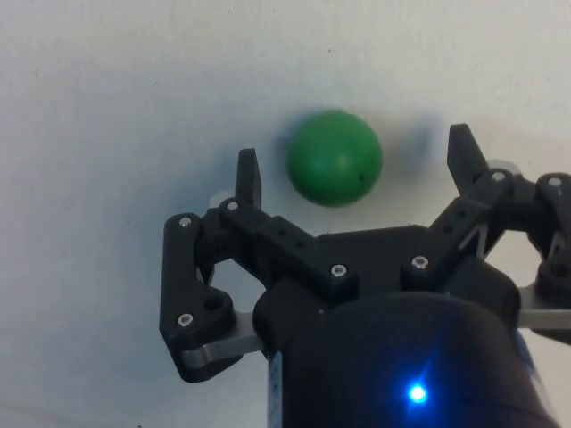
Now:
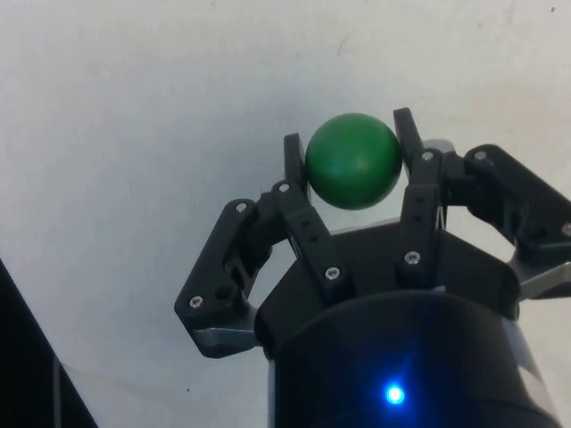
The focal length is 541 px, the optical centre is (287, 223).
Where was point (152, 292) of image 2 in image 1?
[105, 312]
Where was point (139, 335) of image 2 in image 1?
[81, 363]
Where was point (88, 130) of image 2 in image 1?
[29, 78]
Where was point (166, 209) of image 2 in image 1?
[140, 206]
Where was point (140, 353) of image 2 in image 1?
[80, 384]
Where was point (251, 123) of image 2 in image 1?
[289, 92]
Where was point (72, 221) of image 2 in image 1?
out of view
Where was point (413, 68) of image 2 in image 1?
[549, 33]
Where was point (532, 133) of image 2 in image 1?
out of view
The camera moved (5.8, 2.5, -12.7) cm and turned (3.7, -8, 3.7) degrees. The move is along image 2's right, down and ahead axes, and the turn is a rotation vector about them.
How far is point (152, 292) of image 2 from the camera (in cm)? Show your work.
Same point in image 1: (105, 312)
Lens distortion: small
Without the rotation = (105, 312) rotated by (-3.7, 8, -3.7) degrees = (191, 353)
Parallax in y = 353 − 292 = 61 px
Pixels from centre = 353 − 223 = 130 px
Depth = (focal length × move down − pixels from centre × move ahead) / parallax = (541 × 2.5 − 130 × (-12.7)) / 61 = (1352.5 − (-1651)) / 61 = 3003.5 / 61 = 49.2 cm
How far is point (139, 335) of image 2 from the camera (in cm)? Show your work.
Same point in image 1: (81, 363)
Lens distortion: small
Without the rotation = (81, 363) rotated by (-3.7, 8, -3.7) degrees = (171, 405)
Parallax in y = 405 − 335 = 70 px
Pixels from centre = 405 − 223 = 182 px
Depth = (focal length × move down − pixels from centre × move ahead) / parallax = (541 × 2.5 − 182 × (-12.7)) / 70 = (1352.5 − (-2311.4)) / 70 = 3663.9 / 70 = 52.3 cm
